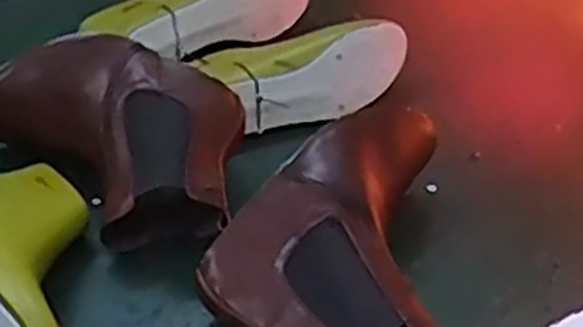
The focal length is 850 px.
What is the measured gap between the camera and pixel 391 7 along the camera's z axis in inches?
47.62

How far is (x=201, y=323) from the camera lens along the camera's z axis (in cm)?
63.9

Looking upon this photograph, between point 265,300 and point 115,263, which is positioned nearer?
point 265,300

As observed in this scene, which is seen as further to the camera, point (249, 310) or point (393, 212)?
point (393, 212)

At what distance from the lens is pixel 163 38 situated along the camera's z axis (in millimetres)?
914

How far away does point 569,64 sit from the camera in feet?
3.312

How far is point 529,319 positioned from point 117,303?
0.319m

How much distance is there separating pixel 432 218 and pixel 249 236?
0.191 m

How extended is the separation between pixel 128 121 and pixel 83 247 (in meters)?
0.112

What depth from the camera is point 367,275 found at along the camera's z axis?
586mm

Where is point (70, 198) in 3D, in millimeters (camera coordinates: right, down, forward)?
(-176, 28, 692)

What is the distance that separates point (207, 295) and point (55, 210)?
0.533 ft

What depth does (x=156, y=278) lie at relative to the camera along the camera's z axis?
67.6cm

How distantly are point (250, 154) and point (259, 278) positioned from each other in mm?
241

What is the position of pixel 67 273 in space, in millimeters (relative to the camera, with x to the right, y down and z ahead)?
(-178, 88, 691)

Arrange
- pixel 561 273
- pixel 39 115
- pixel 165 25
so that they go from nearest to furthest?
pixel 561 273, pixel 39 115, pixel 165 25

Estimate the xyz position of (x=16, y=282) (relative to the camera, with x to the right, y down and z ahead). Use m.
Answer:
(-0.181, 0.079, 0.573)

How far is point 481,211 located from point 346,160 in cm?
17.6

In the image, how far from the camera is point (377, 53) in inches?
33.49

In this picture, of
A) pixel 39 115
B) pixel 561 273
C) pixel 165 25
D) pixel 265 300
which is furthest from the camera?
pixel 165 25

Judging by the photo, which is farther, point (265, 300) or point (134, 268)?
point (134, 268)

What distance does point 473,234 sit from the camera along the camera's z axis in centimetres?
71.0

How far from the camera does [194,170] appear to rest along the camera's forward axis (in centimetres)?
67.4
